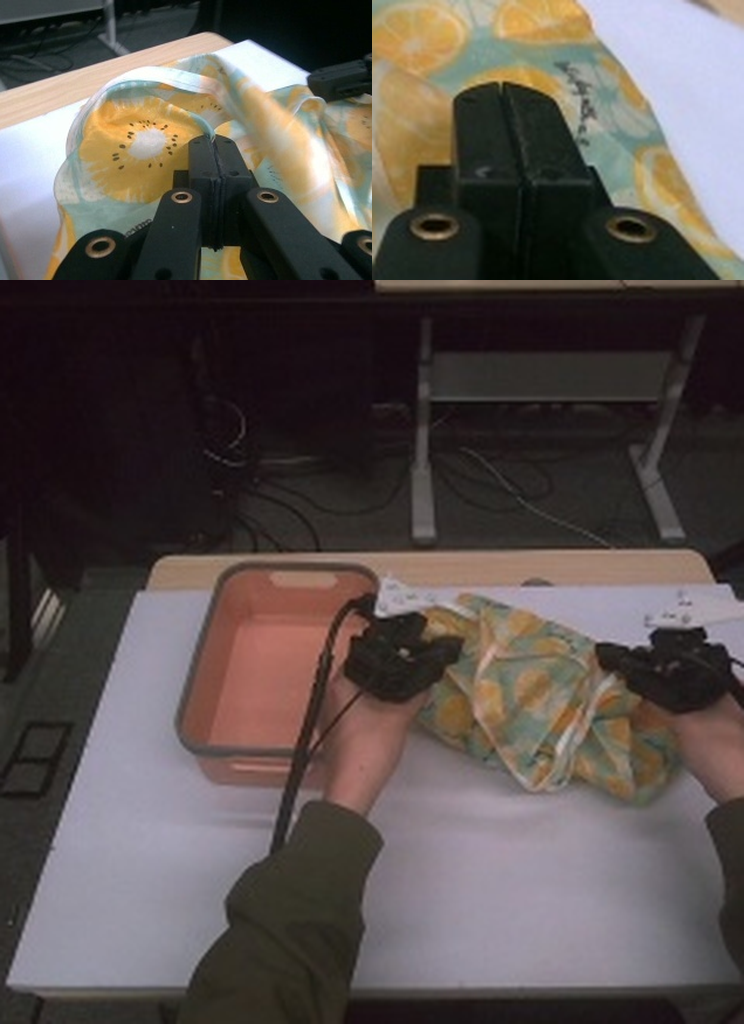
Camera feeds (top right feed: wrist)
I need the depth offset of pixel (699, 61) relative to pixel (449, 178), please. Use centimetres. Answer in JSON. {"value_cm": 21.0}
Find the distance between pixel (674, 96) and the camera. Use centimetres. Answer in JSON. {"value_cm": 28.4}
From where this photo was taken, how far away is pixel (661, 91) in centimetres? Answer in JSON. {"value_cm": 28.3}
Pixel (661, 91) and pixel (734, 85): distance in centimetres? Answer in JSON. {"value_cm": 3.7}
